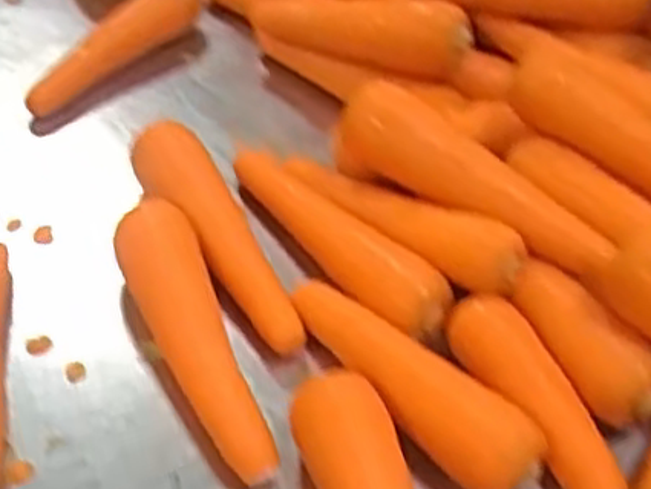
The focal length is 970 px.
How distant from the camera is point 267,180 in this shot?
669 millimetres

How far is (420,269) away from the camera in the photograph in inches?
22.99

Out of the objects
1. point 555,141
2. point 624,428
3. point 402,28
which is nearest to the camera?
point 624,428

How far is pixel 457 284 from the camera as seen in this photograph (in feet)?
1.914

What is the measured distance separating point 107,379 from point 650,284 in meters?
0.309

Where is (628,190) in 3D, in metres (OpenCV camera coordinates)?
(0.190, -0.034, 0.618)

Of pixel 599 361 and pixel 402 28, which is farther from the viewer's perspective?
pixel 402 28

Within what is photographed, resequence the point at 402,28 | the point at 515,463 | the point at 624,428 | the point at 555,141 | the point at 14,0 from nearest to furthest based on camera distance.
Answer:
the point at 515,463 < the point at 624,428 < the point at 555,141 < the point at 402,28 < the point at 14,0

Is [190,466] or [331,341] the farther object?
[331,341]

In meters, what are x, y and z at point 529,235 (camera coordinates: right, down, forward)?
(0.128, -0.006, 0.613)

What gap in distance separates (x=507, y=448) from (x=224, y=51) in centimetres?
42.8

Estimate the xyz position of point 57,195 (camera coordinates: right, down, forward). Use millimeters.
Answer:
(-181, -33, 645)

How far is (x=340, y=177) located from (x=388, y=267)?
0.083m

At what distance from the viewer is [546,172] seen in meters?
0.634

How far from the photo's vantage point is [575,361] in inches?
21.99

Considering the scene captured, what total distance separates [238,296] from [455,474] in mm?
162

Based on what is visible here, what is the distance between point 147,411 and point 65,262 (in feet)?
0.399

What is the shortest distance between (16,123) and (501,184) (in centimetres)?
34.6

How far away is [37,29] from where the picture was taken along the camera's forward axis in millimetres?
766

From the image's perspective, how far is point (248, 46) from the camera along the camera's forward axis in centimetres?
78.8

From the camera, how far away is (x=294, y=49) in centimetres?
76.0

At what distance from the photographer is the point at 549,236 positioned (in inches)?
23.85
